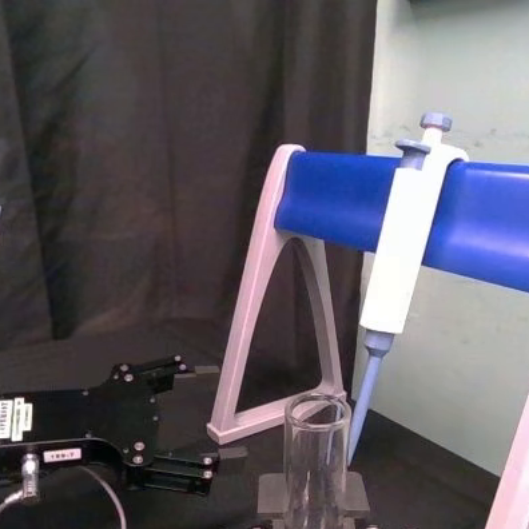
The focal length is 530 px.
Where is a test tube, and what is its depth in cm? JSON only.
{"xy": [317, 417], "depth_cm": 14.1}
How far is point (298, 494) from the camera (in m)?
0.141
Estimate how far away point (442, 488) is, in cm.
46.1
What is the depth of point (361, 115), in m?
0.831
